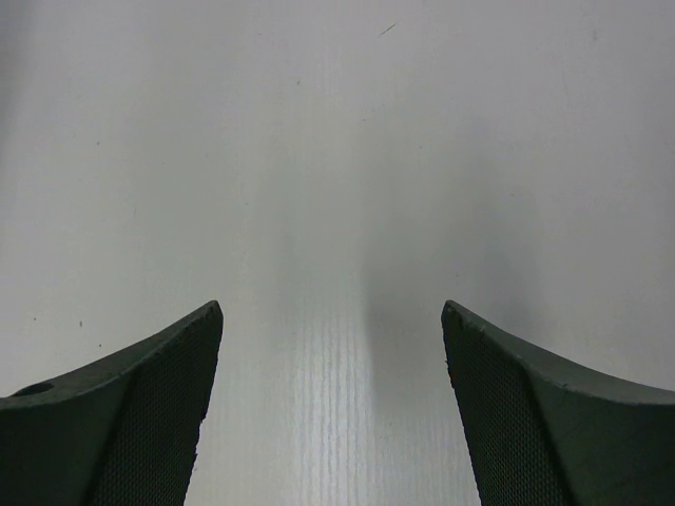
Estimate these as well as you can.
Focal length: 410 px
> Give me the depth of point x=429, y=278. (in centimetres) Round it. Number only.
21
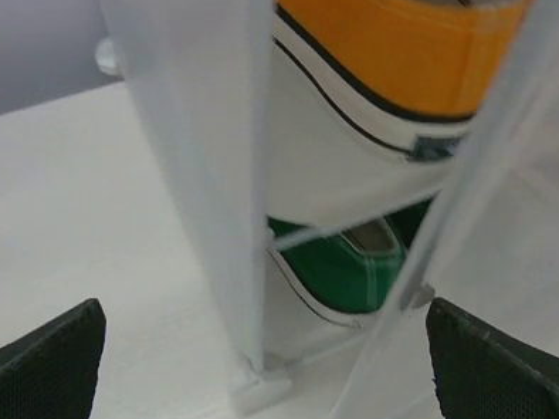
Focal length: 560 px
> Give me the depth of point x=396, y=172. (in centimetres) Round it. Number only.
22
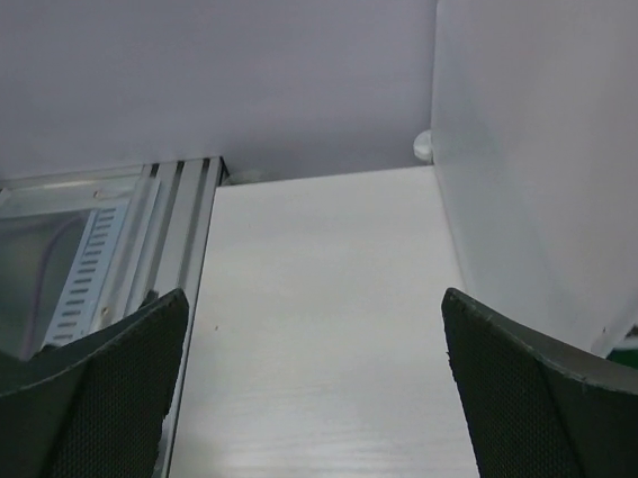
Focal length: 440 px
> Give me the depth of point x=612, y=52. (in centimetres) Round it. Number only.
13
